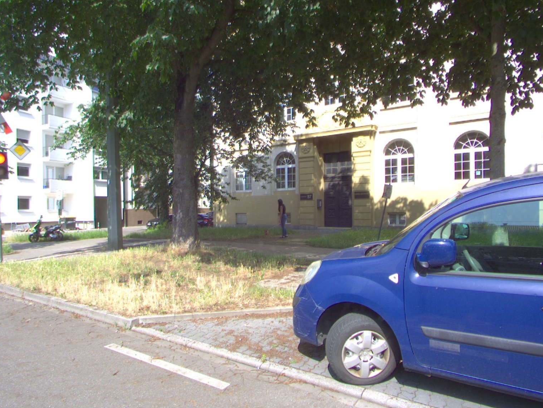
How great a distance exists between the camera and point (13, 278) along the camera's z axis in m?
6.59

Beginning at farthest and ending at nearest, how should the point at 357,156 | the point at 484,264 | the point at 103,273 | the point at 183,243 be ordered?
the point at 357,156
the point at 183,243
the point at 103,273
the point at 484,264

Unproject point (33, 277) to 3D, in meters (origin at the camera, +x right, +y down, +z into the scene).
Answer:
(-4.63, 1.38, 6.53)

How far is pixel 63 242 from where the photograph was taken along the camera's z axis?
15940 mm

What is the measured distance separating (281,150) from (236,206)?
482cm

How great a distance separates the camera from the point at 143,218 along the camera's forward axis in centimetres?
3759

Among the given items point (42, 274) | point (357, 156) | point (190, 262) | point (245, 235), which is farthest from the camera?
point (357, 156)

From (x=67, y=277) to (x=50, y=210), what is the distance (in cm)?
2982

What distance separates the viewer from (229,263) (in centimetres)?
834

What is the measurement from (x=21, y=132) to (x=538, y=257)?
118 feet

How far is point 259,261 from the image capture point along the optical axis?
850 cm

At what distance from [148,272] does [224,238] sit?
24.6ft

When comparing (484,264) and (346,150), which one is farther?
(346,150)

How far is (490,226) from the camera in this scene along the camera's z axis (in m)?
2.63

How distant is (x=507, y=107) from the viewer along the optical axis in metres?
6.13

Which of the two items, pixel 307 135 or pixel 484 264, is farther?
pixel 307 135

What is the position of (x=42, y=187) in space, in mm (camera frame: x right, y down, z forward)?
(-20811, -1482, 30648)

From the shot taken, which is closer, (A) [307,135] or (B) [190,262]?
(B) [190,262]

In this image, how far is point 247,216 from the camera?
924 inches

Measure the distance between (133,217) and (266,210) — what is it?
19.9 m

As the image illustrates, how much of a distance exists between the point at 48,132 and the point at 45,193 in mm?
5469

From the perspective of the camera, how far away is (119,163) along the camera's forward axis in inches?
460

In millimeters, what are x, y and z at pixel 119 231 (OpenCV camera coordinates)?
(-5170, 891, 11609)
